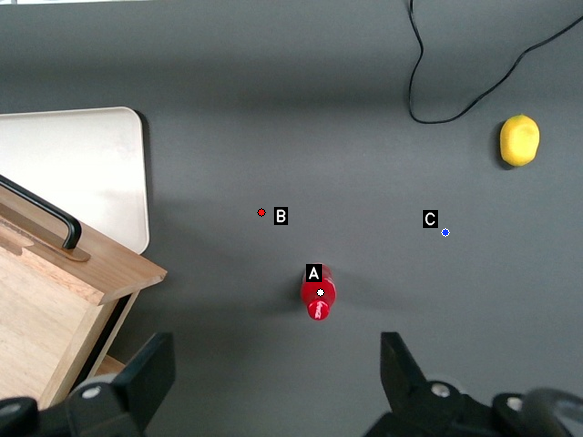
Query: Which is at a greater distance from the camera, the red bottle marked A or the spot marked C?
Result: the spot marked C
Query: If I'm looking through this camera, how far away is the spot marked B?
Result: 62.3 cm
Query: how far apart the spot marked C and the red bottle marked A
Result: 27.7 cm
